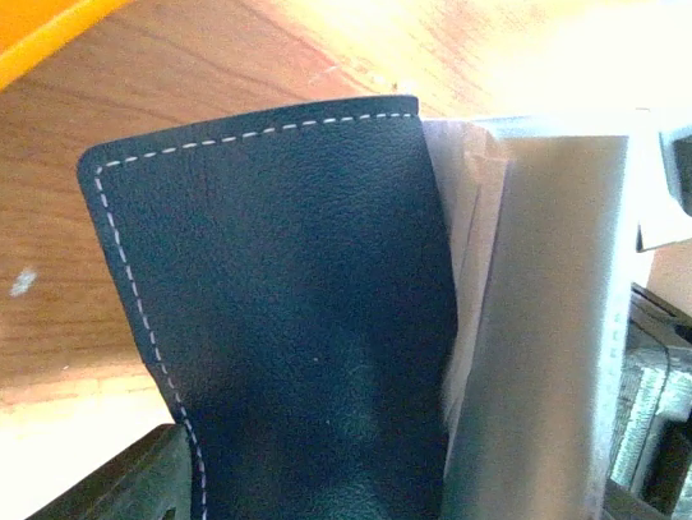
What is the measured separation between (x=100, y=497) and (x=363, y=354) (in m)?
0.05

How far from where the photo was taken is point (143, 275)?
0.292ft

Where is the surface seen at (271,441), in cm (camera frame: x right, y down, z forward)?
(-1.4, 3.4, 9.2)

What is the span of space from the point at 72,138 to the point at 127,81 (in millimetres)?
19

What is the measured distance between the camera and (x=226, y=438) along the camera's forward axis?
0.302ft

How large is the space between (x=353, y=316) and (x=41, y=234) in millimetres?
67

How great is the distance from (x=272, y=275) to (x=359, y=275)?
0.02 metres

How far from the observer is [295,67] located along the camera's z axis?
0.15m

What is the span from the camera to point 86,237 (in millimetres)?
109

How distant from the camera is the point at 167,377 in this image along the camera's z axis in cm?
9.1

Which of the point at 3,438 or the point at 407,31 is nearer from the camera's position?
the point at 3,438

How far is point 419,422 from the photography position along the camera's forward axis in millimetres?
95

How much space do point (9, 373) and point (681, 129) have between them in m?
0.17

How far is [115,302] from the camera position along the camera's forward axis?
4.53 inches

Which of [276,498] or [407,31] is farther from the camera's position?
[407,31]

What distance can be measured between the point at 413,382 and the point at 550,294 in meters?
0.04

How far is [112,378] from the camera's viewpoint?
0.380ft

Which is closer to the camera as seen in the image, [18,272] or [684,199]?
[18,272]

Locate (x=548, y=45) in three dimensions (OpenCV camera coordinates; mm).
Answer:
(135, -143, 338)

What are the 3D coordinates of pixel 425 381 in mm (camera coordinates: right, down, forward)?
(15, 23, 95)

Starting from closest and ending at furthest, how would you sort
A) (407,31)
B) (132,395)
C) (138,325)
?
(138,325) → (132,395) → (407,31)

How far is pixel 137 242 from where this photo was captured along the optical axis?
3.48 inches

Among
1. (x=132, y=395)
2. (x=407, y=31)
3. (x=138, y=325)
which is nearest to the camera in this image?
(x=138, y=325)
